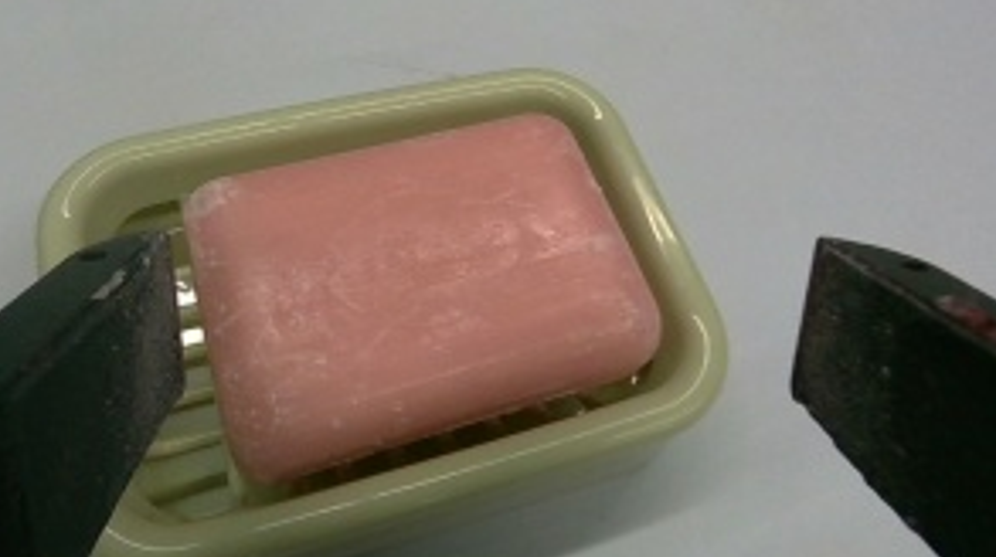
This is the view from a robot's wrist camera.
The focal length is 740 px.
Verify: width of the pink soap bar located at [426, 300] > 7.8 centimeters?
No
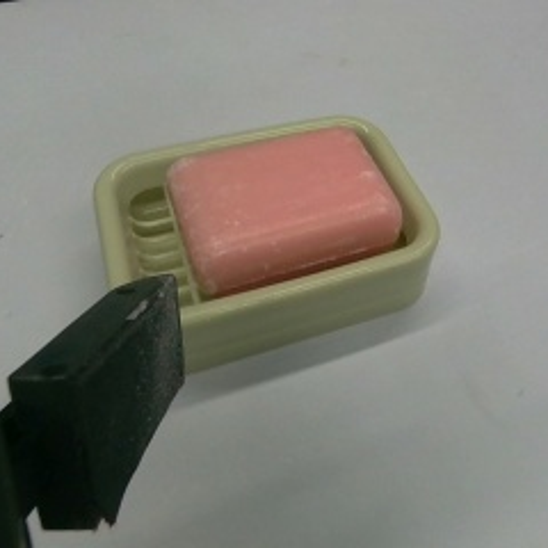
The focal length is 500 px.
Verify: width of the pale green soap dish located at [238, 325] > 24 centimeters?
No
